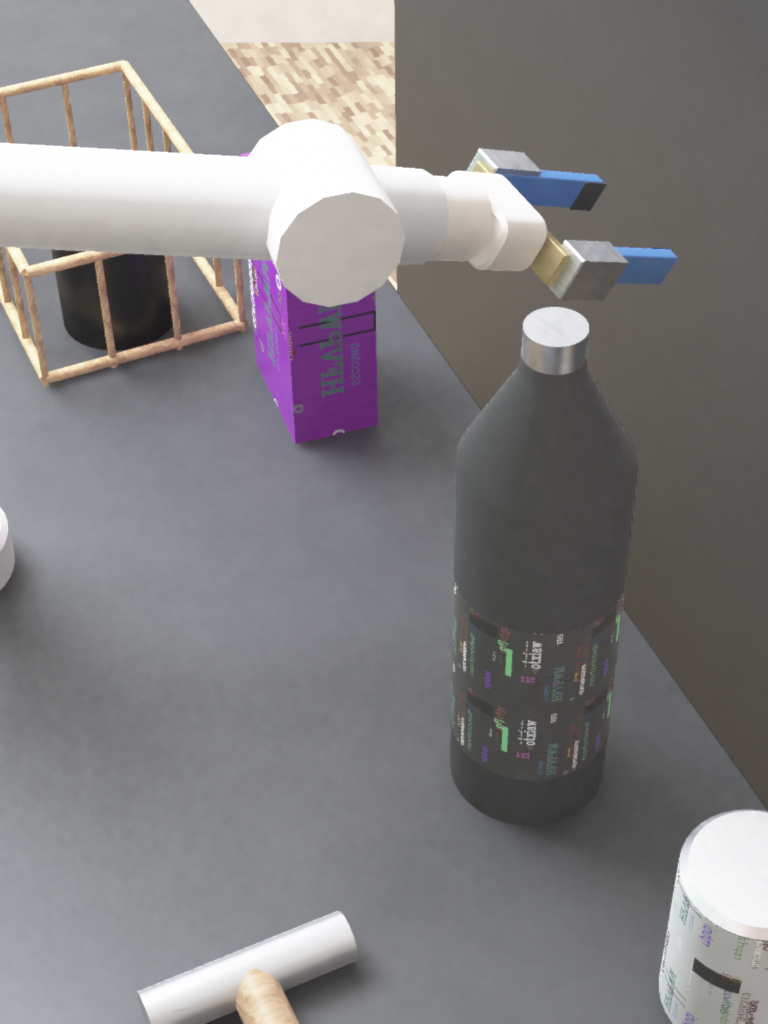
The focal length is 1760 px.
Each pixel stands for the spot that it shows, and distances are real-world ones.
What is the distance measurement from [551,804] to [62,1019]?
282 millimetres

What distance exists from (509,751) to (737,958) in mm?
176

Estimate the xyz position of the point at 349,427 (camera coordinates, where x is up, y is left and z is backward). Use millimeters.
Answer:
(59, 24, -1222)

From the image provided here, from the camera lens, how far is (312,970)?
35.07 inches

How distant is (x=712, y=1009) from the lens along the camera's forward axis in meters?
0.844

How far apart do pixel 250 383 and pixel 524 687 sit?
1.457 feet

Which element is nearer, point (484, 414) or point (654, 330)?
point (484, 414)

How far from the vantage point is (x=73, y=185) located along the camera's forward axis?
89.3 cm

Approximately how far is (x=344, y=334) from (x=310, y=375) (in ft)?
0.122

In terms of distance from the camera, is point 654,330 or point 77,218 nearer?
point 77,218

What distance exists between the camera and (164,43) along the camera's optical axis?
164.0cm

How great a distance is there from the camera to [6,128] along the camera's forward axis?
140.1 cm

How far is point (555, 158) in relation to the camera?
1695 mm

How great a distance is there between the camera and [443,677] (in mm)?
1057

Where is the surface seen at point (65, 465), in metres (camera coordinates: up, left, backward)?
(0.032, 0.218, -1.203)

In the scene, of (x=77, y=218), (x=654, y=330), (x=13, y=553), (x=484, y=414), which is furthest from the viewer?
(x=654, y=330)

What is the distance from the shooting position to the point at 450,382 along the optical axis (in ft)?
4.148

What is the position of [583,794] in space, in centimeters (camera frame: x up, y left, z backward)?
(-15.6, -11.0, -97.3)

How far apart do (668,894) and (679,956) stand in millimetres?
97

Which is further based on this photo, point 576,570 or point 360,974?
point 360,974

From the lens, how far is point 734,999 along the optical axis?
83.2 cm

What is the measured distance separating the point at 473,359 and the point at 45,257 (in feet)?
2.525

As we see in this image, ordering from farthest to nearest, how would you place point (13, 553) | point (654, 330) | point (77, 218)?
point (654, 330) > point (13, 553) > point (77, 218)
